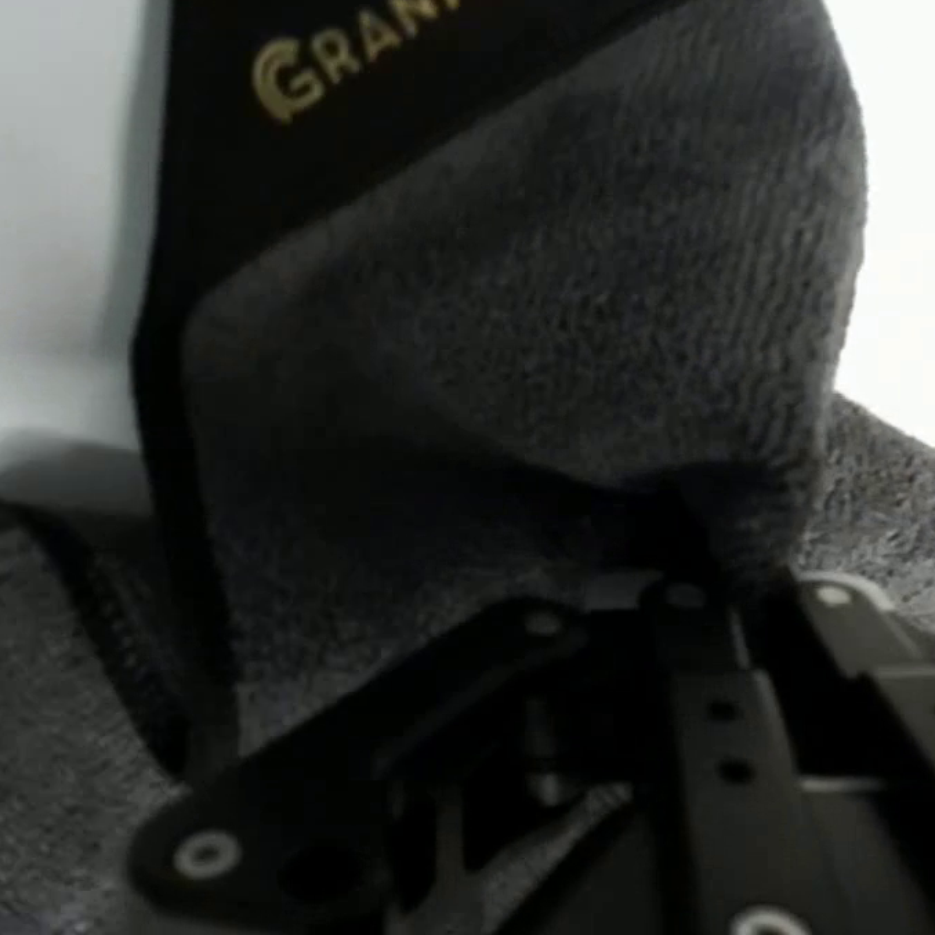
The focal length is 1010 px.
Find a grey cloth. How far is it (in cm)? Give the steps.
Location: (536, 339)
Opposite edges: (207, 511), (850, 288)
Size in pixels = √((850 - 207)² + (511 - 288)²) = 681 px
Physical size ≈ 10.0 cm
Depth = focal length × physical size / size in pixels = 1010 × 10.0 / 681 = 14.8 cm
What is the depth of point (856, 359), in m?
0.207
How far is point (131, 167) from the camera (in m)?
0.151
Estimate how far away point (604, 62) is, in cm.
14.4
